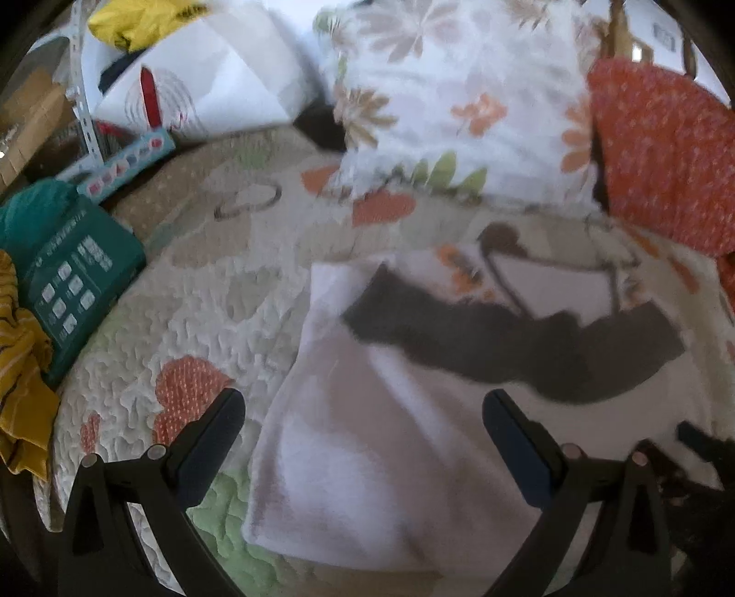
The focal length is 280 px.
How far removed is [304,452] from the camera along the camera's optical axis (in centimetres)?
13.5

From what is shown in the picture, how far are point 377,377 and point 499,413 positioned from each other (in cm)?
9.7

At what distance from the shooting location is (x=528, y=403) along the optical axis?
17.2cm

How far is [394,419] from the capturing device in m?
0.153

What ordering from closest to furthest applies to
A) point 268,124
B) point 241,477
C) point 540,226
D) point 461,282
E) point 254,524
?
point 254,524 → point 241,477 → point 461,282 → point 540,226 → point 268,124

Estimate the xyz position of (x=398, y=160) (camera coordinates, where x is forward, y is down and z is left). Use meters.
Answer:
(0.358, -0.205, -0.048)

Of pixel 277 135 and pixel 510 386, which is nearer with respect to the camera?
pixel 510 386

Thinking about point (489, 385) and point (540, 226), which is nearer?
point (489, 385)

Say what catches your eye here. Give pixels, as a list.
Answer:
- green pack (74, 285)

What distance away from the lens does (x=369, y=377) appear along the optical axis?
176 mm

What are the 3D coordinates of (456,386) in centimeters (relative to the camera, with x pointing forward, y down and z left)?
(17.4, 5.2, -6.1)

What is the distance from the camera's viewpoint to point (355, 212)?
345mm

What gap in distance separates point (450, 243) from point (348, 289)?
5.40 inches

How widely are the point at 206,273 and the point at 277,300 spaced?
105 mm

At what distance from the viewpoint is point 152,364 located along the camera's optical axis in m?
0.206

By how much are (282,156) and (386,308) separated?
17.60 inches

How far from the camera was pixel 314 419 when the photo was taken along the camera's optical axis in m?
0.146

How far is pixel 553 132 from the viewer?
26.6 cm
